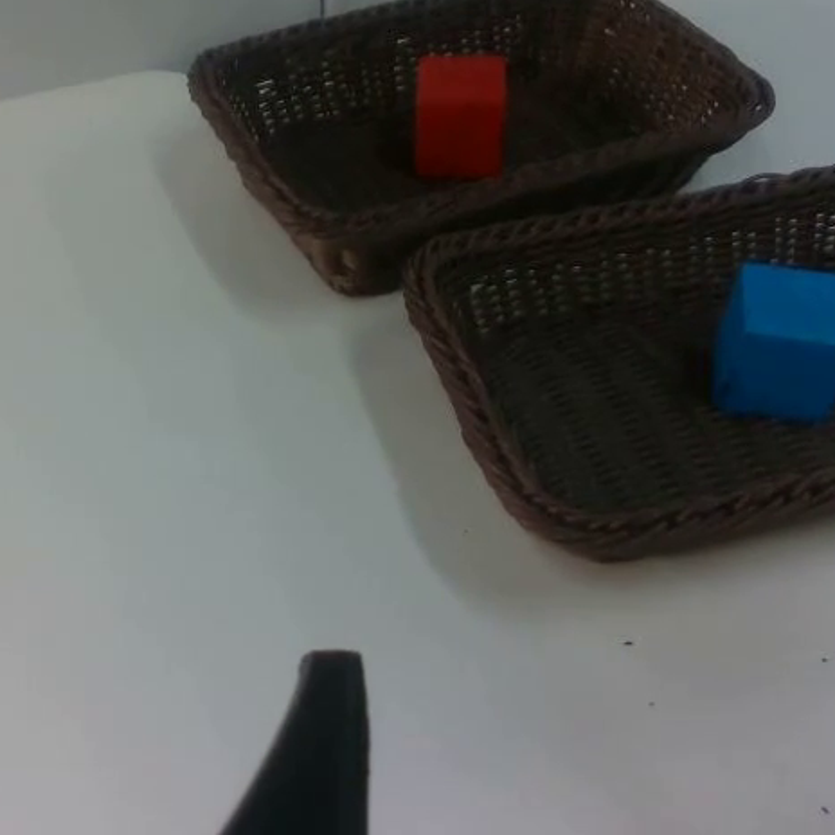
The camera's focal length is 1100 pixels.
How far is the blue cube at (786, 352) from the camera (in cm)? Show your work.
Actual size ≈ 6.9 cm
Opposite edges: (779, 418), (796, 268)
Size in pixels = √((796 − 779)² + (418 − 268)²) = 151 px
Distance = focal length × actual size ÷ size in pixels = 1100 × 6.9 ÷ 151 = 50.3 cm
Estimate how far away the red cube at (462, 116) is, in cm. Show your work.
Actual size ≈ 4.8 cm
Opposite edges: (416, 116), (504, 116)
Size in pixels = 504 − 416 = 88 px
Distance = focal length × actual size ÷ size in pixels = 1100 × 4.8 ÷ 88 = 60.0 cm
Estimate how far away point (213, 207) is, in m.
0.661
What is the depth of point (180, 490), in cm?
51.6
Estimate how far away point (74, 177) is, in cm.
68.4
